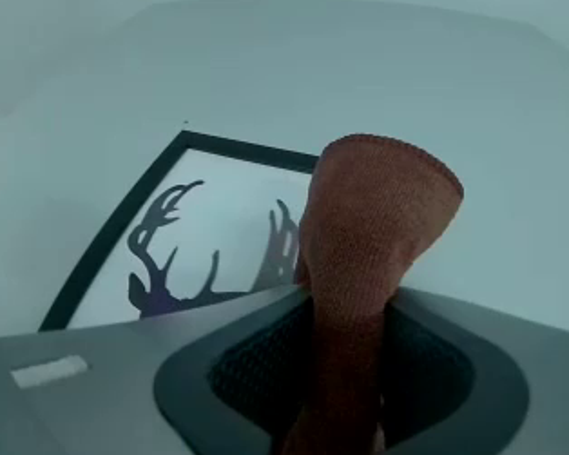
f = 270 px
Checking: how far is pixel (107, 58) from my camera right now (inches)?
14.9 inches, roughly.
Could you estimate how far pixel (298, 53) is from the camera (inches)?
Somewhere near 12.4 inches.
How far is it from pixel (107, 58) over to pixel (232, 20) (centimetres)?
Just about 22.7 centimetres.
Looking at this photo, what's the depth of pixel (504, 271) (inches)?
It's roughly 5.5 inches from the lens.
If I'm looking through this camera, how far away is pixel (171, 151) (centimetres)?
About 22.3 centimetres.
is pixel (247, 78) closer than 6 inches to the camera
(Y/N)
N
